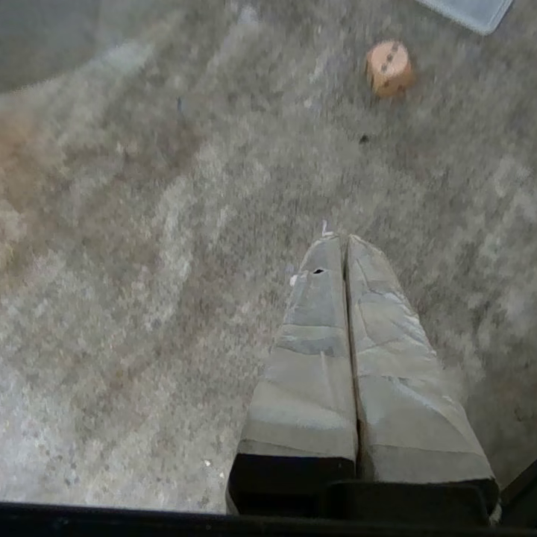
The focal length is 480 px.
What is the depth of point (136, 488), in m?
0.595
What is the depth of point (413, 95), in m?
0.647
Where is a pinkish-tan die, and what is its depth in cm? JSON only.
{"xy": [389, 71], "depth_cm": 60.0}
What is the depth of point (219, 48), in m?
0.662
